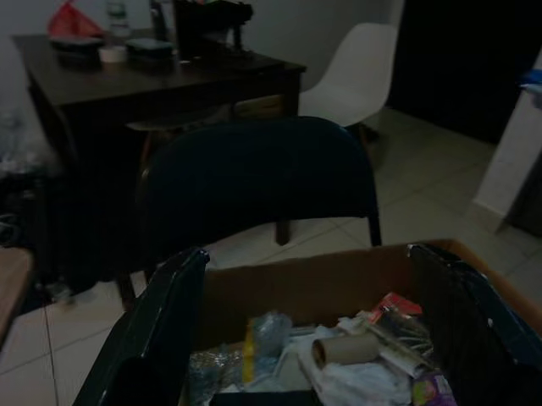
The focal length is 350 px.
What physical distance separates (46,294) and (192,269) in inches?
50.88

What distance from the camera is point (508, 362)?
0.066 meters

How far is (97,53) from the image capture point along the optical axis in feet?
3.631

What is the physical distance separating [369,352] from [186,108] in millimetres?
707

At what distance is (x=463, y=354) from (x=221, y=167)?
517 mm

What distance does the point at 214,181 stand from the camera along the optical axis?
567 millimetres

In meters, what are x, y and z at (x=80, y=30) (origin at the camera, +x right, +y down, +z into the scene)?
(-0.731, -0.653, 1.300)

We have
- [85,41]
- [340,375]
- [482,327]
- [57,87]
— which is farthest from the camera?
[85,41]

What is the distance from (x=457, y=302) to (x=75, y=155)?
35.62 inches

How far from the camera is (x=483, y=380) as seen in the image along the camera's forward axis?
0.241 ft

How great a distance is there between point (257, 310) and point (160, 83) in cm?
63.6

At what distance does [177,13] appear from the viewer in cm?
136.8

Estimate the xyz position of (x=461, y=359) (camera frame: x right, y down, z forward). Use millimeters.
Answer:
(42, 36, 80)

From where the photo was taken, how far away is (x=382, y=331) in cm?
54.7

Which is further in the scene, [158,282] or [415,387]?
[415,387]

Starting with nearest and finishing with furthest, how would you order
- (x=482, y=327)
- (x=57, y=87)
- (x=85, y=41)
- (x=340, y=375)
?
(x=482, y=327) < (x=340, y=375) < (x=57, y=87) < (x=85, y=41)

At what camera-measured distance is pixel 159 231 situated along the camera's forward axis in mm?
535

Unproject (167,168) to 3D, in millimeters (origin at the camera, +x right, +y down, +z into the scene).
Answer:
(-167, -55, 537)

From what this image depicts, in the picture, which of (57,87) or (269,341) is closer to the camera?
(269,341)

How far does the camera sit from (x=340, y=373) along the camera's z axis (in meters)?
0.461

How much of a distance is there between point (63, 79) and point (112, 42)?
51.8 centimetres

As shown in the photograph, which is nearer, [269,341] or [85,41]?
[269,341]

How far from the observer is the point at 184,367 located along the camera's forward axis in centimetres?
8.6
